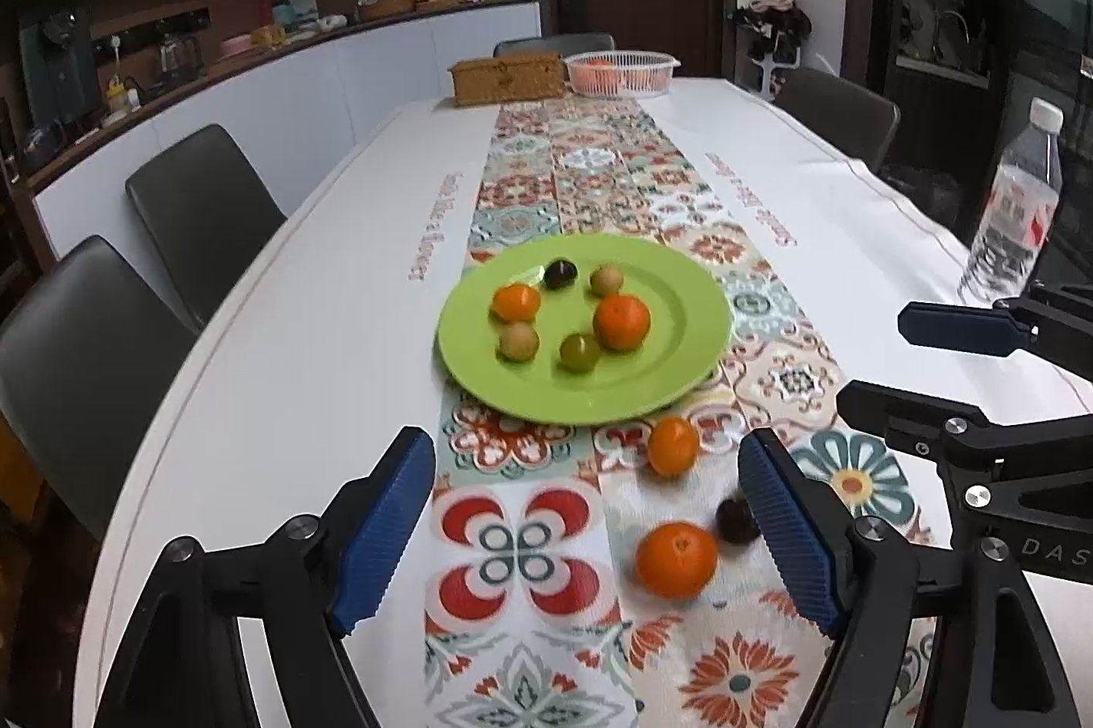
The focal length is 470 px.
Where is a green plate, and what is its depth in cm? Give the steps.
Location: (688, 304)
Edge pixels: (438, 334), (729, 325)
Span in the image = sqrt((729 - 438)^2 + (334 - 325)^2) = 291 px
Real span: about 21.5 cm
Depth = focal length * real span / span in the image = 470 * 21.5 / 291 = 34.7 cm
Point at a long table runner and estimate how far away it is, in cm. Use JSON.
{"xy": [559, 672], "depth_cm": 17.4}
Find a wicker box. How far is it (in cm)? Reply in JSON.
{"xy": [513, 76], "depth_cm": 95.7}
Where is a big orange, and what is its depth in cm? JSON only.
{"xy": [675, 558], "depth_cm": 19.1}
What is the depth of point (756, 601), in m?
0.20
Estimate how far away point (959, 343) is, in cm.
14.5
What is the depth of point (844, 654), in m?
0.05
